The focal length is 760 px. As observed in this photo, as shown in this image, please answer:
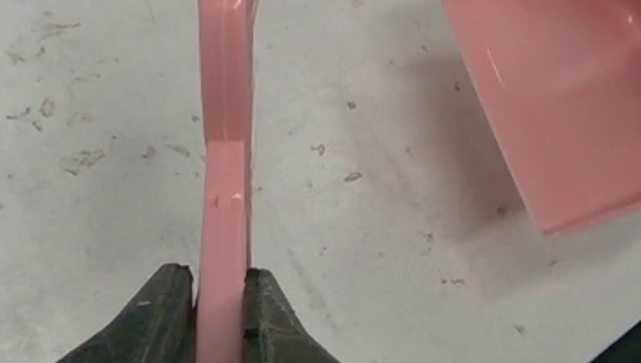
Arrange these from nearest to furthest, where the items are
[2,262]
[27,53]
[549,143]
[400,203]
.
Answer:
[2,262]
[27,53]
[549,143]
[400,203]

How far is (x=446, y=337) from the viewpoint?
0.410 metres

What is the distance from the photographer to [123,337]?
10.1 cm

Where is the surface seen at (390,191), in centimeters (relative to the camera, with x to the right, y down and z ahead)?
(3.8, 0.6, 42.9)

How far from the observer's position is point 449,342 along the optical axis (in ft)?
1.345

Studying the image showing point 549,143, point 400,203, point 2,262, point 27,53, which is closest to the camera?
point 2,262

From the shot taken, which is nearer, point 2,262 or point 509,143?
point 2,262

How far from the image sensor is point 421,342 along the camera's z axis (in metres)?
0.403

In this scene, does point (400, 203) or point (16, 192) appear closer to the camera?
point (16, 192)

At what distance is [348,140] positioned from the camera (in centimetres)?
43.1

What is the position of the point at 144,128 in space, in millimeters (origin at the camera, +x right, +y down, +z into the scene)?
(-92, -27, 384)

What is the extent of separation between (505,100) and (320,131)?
0.325ft

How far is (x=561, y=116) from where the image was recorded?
40.8cm

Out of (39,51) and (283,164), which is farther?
(283,164)

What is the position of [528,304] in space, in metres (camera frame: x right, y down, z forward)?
(0.116, 0.070, 0.439)

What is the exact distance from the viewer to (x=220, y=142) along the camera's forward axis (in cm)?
15.0

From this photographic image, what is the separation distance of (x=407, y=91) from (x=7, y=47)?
0.229 metres

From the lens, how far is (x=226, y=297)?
126mm

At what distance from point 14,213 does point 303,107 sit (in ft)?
0.551

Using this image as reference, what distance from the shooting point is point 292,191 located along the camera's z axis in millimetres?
405

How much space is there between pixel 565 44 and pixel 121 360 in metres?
0.382

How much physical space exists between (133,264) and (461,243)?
0.613ft

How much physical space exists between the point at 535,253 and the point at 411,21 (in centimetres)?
16.0
